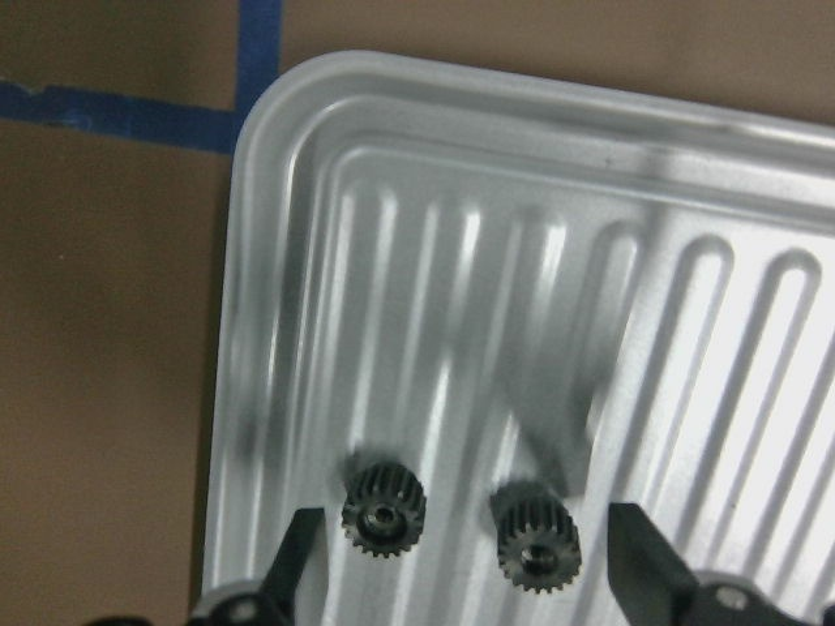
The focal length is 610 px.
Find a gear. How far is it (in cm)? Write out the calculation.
Position in the image: (384, 511)
Opposite edges: (378, 555), (389, 463)
Size in pixels = √((389 - 378)² + (555 - 463)²) = 93 px
Actual size ≈ 2.3 cm
Depth = focal length × actual size / size in pixels = 610 × 2.3 / 93 = 15.1 cm
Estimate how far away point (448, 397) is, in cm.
15.7
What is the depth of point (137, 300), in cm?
15.8
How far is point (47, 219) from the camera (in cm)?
15.4
